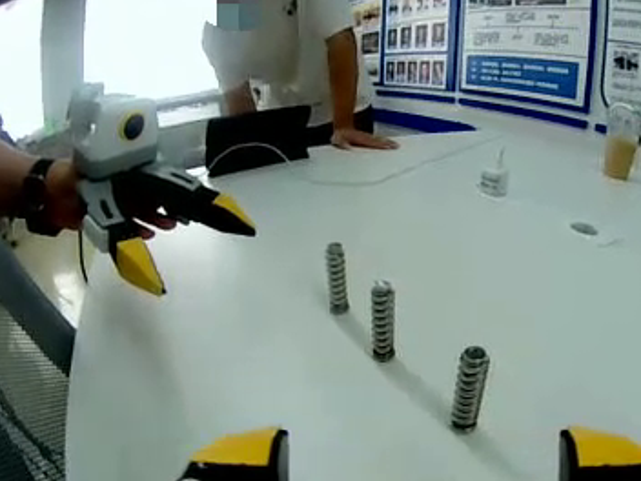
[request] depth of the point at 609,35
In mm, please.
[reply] 1528 mm
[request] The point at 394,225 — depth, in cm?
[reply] 47.6 cm
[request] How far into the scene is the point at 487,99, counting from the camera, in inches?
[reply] 103.1 in
